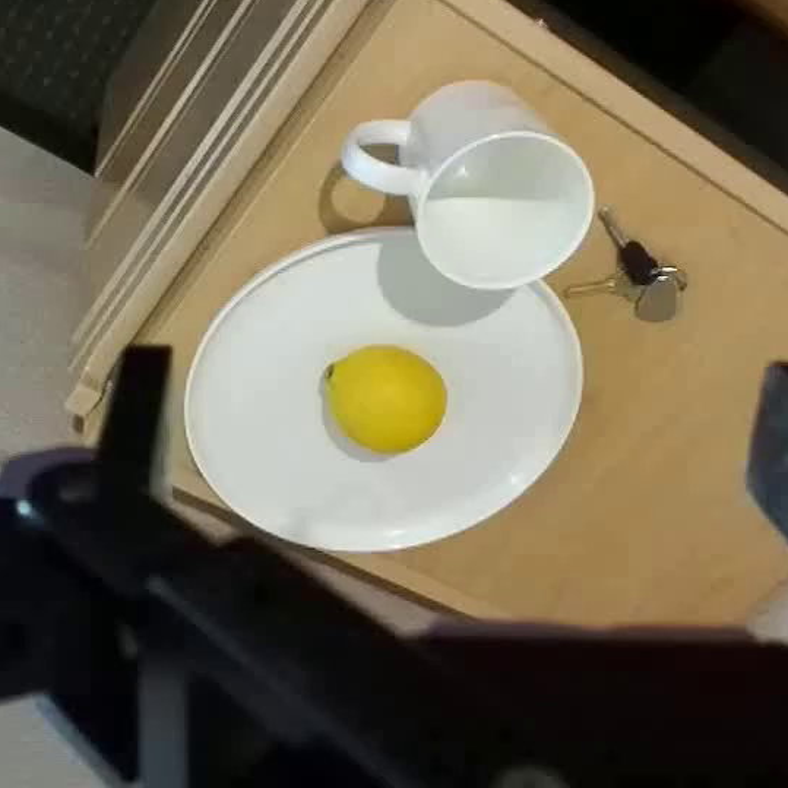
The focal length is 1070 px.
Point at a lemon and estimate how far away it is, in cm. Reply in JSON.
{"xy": [385, 398], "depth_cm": 66.1}
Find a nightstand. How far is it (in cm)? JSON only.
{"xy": [696, 453], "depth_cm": 78.3}
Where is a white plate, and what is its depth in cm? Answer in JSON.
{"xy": [279, 461], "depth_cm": 74.6}
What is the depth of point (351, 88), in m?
0.62
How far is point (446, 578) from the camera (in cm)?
83.3
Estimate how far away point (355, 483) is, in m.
0.76
